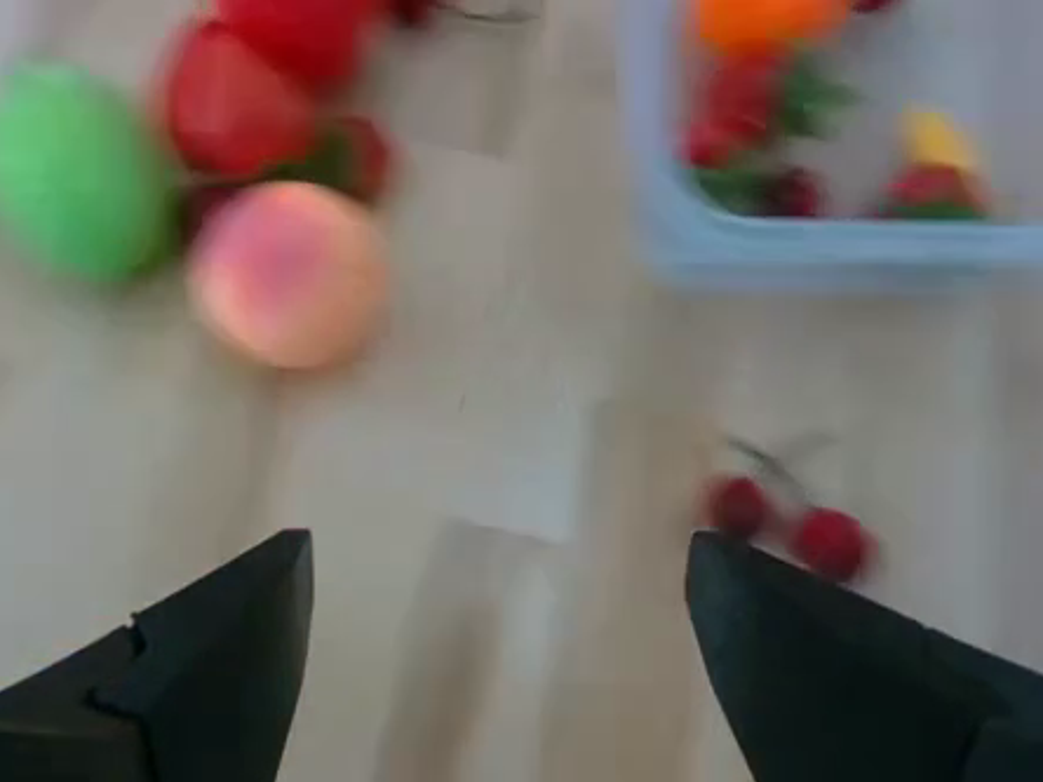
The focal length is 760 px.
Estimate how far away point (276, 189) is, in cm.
21.7
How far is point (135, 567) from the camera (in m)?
0.22
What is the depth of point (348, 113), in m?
0.27
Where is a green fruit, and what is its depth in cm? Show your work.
Location: (76, 172)
Opposite edges: (9, 235), (138, 118)
Size in pixels = √((138 − 9)² + (235 − 118)²) = 174 px
True size ≈ 5.1 cm
Distance from the camera = focal length × true size ÷ size in pixels = 760 × 5.1 ÷ 174 = 22.3 cm
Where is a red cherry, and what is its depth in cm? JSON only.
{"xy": [832, 543], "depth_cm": 22.4}
